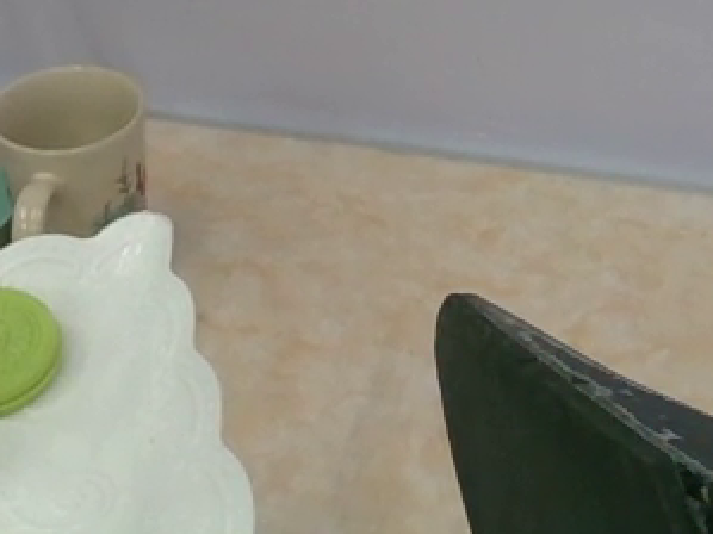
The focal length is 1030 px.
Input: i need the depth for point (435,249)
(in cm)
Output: Roughly 71.3 centimeters
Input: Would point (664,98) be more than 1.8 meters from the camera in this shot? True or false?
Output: False
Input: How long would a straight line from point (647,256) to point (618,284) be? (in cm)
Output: Roughly 3.8 centimeters
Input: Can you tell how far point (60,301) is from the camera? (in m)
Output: Roughly 0.293 meters
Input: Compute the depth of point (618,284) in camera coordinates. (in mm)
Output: Roughly 697 millimeters
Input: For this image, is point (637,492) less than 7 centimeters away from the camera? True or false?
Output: False
